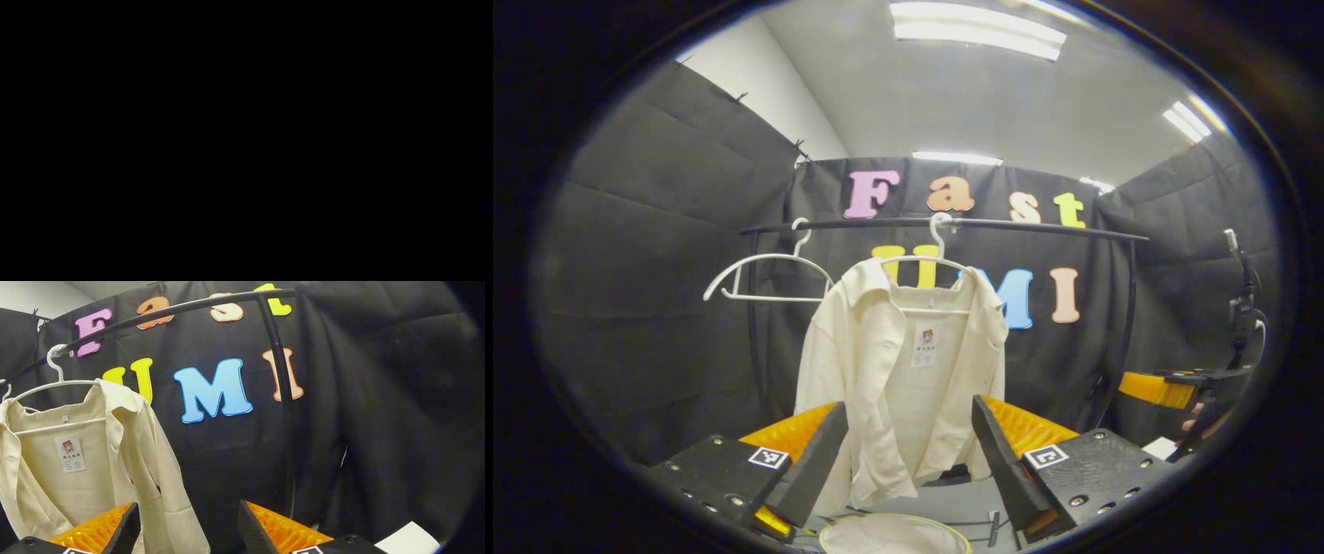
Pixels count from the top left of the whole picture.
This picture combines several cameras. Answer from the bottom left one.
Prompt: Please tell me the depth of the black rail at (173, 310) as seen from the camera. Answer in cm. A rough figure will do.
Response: Around 27 centimeters.

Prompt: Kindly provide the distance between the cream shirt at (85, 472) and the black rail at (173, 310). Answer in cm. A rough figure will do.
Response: Around 41 centimeters.

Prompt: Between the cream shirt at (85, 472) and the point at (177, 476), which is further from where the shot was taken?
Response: The point at (177, 476).

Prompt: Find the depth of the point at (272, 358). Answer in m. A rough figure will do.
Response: Around 0.97 meters.

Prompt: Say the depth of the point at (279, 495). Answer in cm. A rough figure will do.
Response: Around 98 centimeters.

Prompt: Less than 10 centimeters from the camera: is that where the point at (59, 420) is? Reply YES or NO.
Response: NO.

